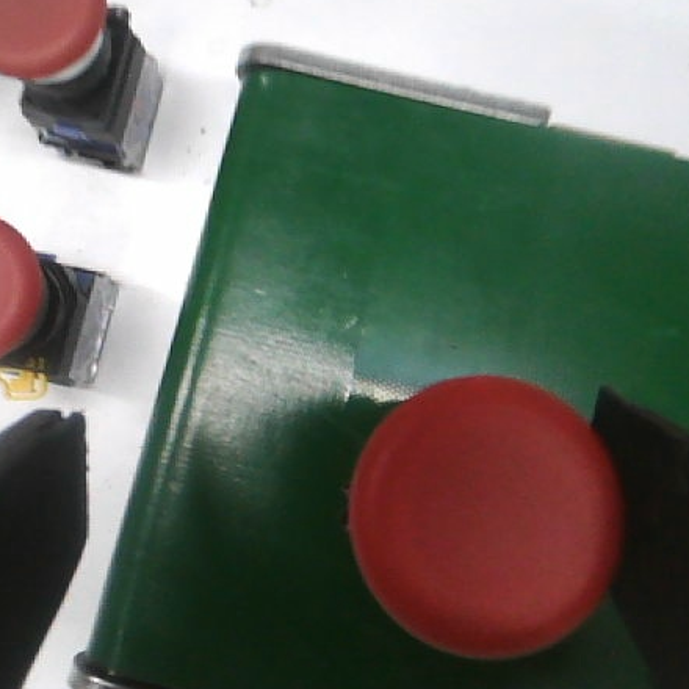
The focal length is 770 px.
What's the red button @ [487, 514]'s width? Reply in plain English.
36 mm wide.
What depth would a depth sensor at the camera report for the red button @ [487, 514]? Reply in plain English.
Estimated at 100 mm.
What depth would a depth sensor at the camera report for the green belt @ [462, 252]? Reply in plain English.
Approximately 189 mm.
